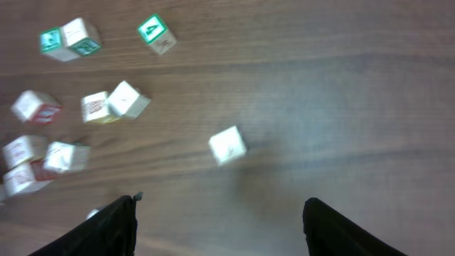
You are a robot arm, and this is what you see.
Prompt: Let's figure out how wide the lone cube is.
Response: I'd say 34 millimetres.

